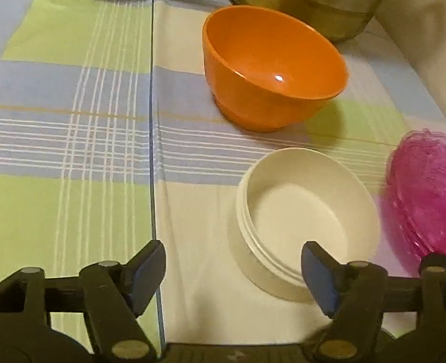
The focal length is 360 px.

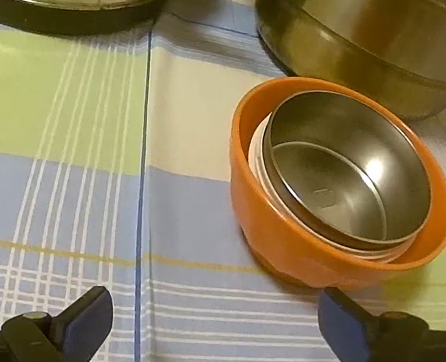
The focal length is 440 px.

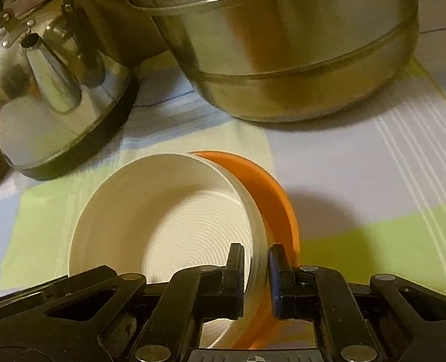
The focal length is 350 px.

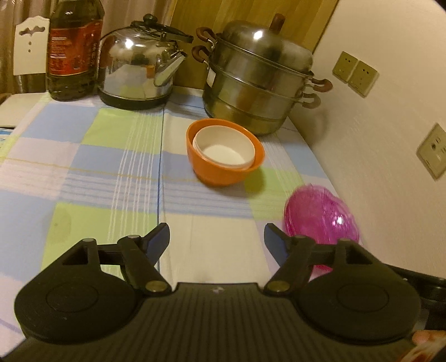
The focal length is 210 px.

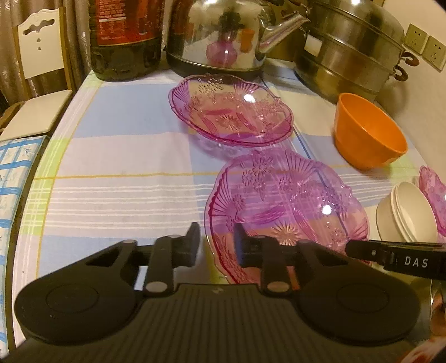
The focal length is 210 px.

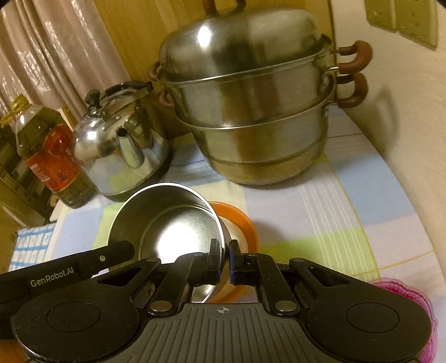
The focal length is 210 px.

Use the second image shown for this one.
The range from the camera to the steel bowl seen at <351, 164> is 0.302 metres.
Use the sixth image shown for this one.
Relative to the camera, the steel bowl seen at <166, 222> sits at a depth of 0.191 metres.
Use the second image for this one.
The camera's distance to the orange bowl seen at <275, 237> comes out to 0.221 metres.
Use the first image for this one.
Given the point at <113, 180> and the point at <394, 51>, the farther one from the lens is the point at <394, 51>.
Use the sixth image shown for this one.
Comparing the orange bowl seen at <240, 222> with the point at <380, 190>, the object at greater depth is the point at <380, 190>.
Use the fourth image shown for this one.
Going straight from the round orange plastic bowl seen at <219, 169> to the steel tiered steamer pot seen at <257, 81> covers 0.245 metres.
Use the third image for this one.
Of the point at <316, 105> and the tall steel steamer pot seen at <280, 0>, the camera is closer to the tall steel steamer pot seen at <280, 0>.
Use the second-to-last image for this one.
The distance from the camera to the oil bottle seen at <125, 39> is 0.286 metres.
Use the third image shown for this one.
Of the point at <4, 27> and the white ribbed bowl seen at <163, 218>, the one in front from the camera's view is the white ribbed bowl seen at <163, 218>.
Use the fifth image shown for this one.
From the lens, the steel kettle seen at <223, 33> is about 0.319 metres away.
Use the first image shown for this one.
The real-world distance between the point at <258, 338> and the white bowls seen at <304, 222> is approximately 0.114 metres.
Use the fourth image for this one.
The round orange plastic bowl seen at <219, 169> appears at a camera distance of 0.332 metres.
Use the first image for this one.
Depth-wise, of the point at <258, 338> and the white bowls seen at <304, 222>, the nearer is the point at <258, 338>.
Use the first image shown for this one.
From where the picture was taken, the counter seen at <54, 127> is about 0.299 metres away.
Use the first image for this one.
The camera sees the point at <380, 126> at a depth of 0.428 metres.
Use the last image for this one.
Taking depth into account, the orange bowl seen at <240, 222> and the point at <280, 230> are 0.093 metres apart.
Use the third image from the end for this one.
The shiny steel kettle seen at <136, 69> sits 0.426 metres from the camera.
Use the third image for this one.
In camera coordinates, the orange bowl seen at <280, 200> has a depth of 0.164 metres.
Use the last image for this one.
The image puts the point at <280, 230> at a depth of 0.315 metres.
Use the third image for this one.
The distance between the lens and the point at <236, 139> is 0.339 metres.
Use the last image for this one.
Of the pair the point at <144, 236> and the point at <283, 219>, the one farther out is the point at <283, 219>.
